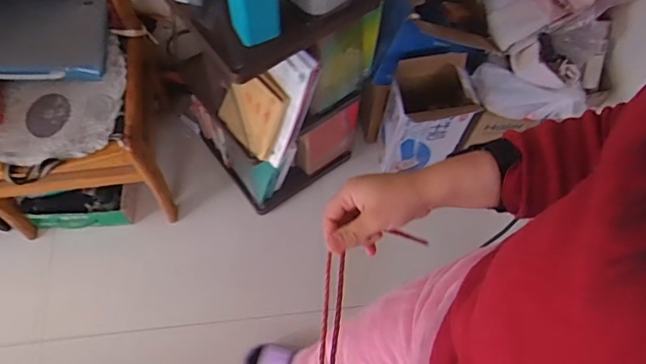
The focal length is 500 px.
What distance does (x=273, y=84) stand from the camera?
107.0 cm

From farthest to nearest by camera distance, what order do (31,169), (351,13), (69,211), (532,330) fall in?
(69,211)
(31,169)
(351,13)
(532,330)

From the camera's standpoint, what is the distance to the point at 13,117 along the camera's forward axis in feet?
4.02

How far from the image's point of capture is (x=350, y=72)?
1285mm

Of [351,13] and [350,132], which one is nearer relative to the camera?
[351,13]

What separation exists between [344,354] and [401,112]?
662 mm

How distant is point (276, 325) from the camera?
1366 mm

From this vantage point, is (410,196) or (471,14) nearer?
(410,196)

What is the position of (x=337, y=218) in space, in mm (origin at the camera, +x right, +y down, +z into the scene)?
(15, 36, 493)

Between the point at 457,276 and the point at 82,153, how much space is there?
0.91 meters

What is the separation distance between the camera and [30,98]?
48.27 inches

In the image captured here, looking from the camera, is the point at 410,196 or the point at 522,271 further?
the point at 410,196

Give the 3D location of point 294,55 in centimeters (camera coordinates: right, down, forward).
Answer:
(-5.8, -25.4, 100.1)

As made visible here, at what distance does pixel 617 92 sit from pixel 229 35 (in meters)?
1.06

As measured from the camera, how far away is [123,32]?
4.186 ft

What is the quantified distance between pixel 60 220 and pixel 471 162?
4.353 feet

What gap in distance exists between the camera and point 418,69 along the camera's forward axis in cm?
131.1

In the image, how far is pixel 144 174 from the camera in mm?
1230

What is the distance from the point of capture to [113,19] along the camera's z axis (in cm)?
126.0

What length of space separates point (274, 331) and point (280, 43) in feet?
2.54

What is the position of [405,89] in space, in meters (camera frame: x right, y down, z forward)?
(0.220, -0.247, 1.336)

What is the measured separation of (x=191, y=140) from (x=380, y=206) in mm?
1225

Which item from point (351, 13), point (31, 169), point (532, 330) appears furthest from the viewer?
point (31, 169)
